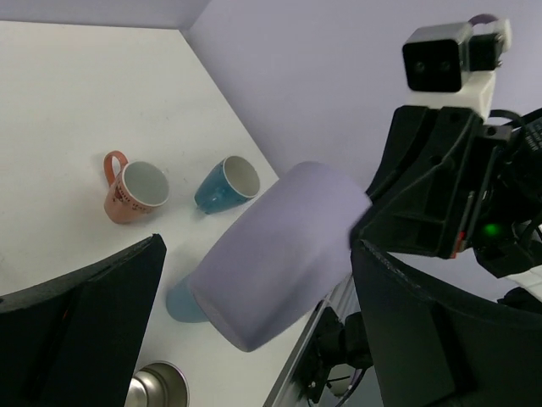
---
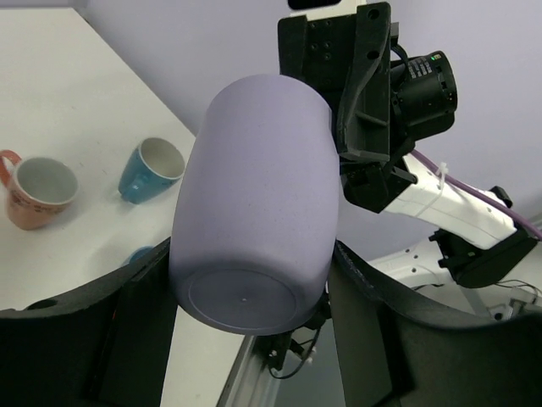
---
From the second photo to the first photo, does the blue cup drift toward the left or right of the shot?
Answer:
right
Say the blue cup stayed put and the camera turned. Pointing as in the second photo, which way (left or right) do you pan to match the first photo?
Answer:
left
